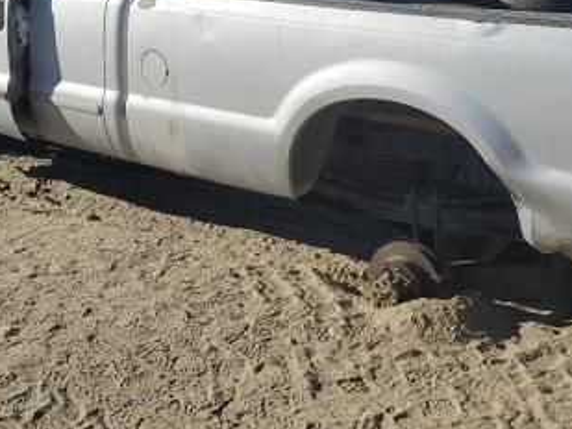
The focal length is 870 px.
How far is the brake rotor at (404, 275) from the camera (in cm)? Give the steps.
Endpoints: (365, 275), (443, 275)
Actual size ≈ 34.5 cm
Size in pixels = 443 - 365 = 78 px
Distance from the camera = focal length · actual size / size in pixels = 870 · 34.5 / 78 = 384.8 cm
